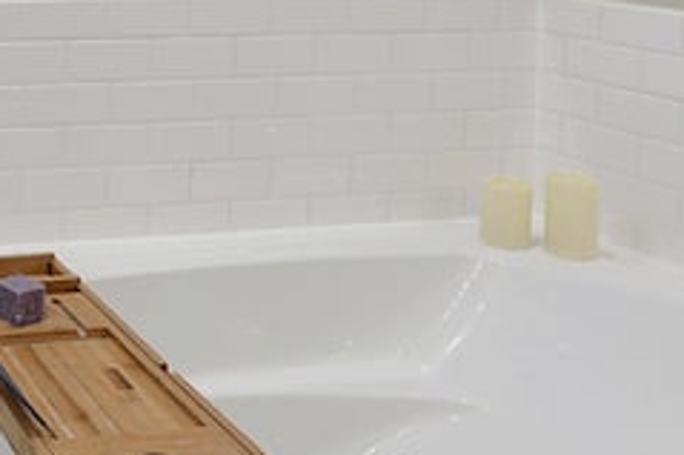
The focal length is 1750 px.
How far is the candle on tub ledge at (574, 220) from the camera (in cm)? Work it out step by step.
Endpoints: (571, 171), (570, 258)
Real span ≈ 15.2 cm
Span in the image = √((571 − 570)² + (258 − 171)²) = 87 px
Distance = focal length × real span ÷ span in the image = 1750 × 15.2 ÷ 87 = 305.7 cm
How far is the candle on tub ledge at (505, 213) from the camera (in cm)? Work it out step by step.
Endpoints: (505, 175), (505, 250)
Real span ≈ 13.3 cm
Span in the image = 250 − 175 = 75 px
Distance = focal length × real span ÷ span in the image = 1750 × 13.3 ÷ 75 = 310.3 cm
